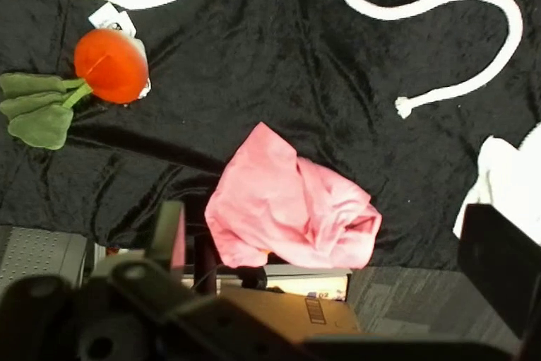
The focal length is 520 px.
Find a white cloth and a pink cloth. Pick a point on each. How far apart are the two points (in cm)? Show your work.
White cloth: at (530, 176), depth ~ 69.3 cm
Pink cloth: at (288, 208), depth ~ 68.1 cm
Difference across the image ~ 32.7 cm
Depth difference = 69.3 - 68.1 = 1.2 cm
Straight-line distance = sqrt(difference across the image**2 + depth difference**2) = sqrt(32.7**2 + 1.2**2) = 32.7 cm
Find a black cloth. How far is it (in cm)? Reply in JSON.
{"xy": [269, 55], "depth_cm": 61.9}
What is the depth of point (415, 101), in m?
0.655
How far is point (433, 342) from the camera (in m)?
0.096
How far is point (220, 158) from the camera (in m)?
0.685
